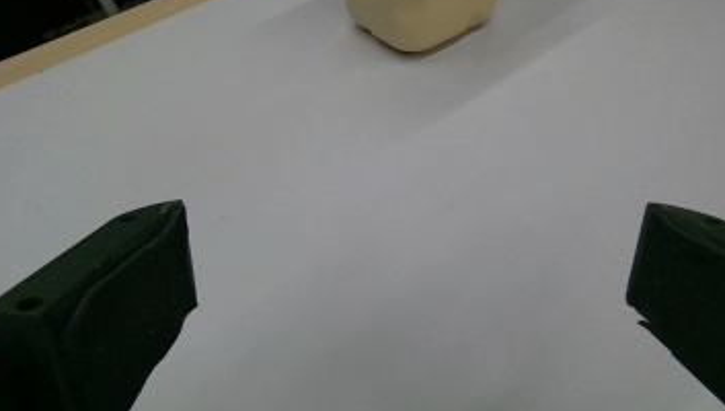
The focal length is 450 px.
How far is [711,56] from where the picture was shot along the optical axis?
251 millimetres

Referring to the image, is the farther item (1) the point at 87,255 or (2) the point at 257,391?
(2) the point at 257,391

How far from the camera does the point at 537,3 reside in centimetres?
31.1

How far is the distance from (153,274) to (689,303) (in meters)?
0.095

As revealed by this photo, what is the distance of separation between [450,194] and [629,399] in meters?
0.109

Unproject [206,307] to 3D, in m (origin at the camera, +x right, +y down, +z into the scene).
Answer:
(-0.066, 0.043, 0.191)

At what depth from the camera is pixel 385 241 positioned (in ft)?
0.655

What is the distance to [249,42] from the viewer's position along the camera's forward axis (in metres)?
0.326

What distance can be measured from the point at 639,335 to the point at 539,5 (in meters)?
0.242

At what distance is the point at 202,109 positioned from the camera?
0.924 ft

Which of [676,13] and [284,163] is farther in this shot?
[676,13]

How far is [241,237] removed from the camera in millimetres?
212

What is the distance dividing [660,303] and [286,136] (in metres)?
0.207

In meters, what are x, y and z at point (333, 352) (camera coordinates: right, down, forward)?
(-0.011, 0.056, 0.170)

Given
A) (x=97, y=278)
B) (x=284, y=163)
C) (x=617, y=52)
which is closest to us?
(x=97, y=278)

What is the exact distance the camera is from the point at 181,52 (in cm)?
33.0

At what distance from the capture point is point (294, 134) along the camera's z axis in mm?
255

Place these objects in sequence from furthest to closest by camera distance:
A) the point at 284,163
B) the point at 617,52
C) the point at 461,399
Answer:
the point at 617,52 > the point at 284,163 > the point at 461,399

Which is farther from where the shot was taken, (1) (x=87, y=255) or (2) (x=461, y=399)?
(2) (x=461, y=399)

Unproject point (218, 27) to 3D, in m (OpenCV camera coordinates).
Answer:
(-0.109, -0.136, 0.347)

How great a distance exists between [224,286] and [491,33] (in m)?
0.231

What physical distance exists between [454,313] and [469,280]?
1.6 centimetres

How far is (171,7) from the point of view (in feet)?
1.410
